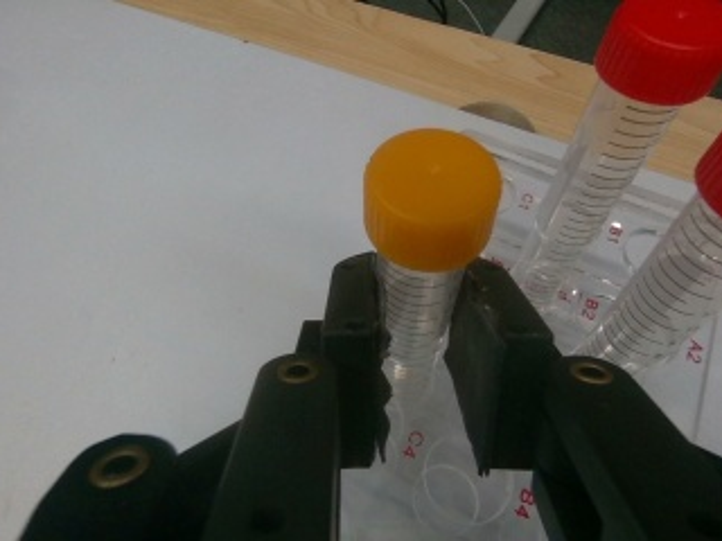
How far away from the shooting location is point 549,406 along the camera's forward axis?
0.071 metres

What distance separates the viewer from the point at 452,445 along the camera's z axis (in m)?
0.163

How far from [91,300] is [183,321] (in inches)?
1.63

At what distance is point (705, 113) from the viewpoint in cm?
27.7

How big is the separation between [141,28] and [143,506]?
0.326 m

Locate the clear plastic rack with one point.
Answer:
(517, 235)

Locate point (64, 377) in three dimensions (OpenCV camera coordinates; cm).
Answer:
(-11.2, 4.1, 18.5)

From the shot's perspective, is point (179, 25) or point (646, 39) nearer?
point (646, 39)

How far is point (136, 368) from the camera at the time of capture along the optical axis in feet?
0.612

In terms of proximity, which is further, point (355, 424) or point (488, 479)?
point (488, 479)

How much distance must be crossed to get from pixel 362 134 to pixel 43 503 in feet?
0.724

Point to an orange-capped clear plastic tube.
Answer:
(427, 240)

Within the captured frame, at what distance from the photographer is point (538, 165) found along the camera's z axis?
23.5 centimetres

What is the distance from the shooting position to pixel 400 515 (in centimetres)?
15.4

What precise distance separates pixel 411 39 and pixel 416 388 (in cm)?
26.2

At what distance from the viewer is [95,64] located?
285 mm

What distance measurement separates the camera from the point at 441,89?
0.969ft

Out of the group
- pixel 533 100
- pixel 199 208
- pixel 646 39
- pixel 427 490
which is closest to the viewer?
pixel 646 39

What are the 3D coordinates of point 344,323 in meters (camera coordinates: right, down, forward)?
(-0.003, 0.008, 0.077)
